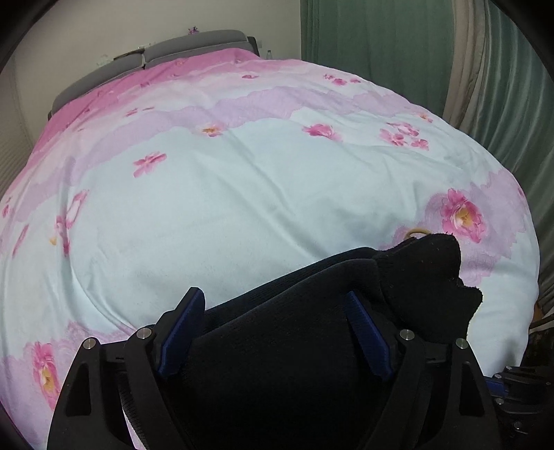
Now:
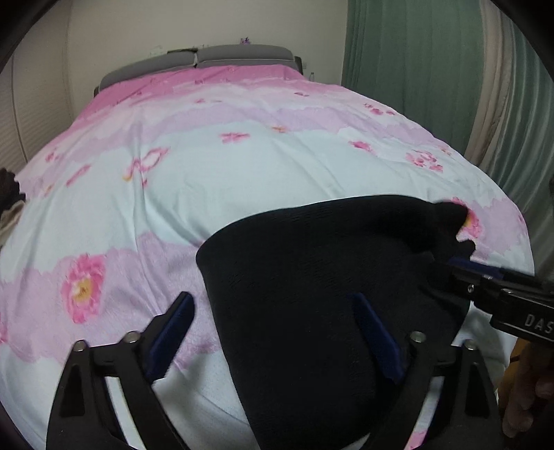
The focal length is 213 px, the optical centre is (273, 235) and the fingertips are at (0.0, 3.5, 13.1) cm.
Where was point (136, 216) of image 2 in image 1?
[62, 297]
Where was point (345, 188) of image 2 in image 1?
[295, 208]
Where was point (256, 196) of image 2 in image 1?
[168, 257]
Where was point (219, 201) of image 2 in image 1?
[129, 271]
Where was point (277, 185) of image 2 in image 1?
[194, 231]
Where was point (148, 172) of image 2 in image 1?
[70, 231]
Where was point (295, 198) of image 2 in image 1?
[220, 249]
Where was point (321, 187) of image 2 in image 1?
[259, 215]
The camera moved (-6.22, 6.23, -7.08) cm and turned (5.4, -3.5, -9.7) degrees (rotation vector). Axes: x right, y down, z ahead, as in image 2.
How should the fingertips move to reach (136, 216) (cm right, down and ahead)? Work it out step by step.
Match in image 1: (62, 297)
Lens distortion: too large to triangulate
Depth by eye ~ 21.6 cm
Right of the camera ~ -16.3 cm
Down from the camera ~ -2.3 cm
From the fingertips = (right, down, depth) - fingertips = (-16.3, -2.3, 21.6) - (0.0, 3.5, 13.1) = (-16.3, -5.8, 8.5) cm
Would closing now pinch that exact spot? no
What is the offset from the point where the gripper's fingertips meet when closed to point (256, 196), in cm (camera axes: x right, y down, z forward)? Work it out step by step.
Match in image 1: (168, 257)
Lens distortion: too large to triangulate
Depth by eye ~ 24.0 cm
Right of the camera = (x - centre x) * depth / focal length = (256 - 273) * 24.0 / 213 = -1.9 cm
Down from the camera = (y - centre y) * depth / focal length = (196 - 235) * 24.0 / 213 = -4.4 cm
From the fingertips = (right, down, depth) - fingertips = (-1.9, -4.4, 24.0) - (0.0, 3.5, 13.1) = (-1.9, -7.9, 10.9) cm
Would closing now pinch that exact spot? no
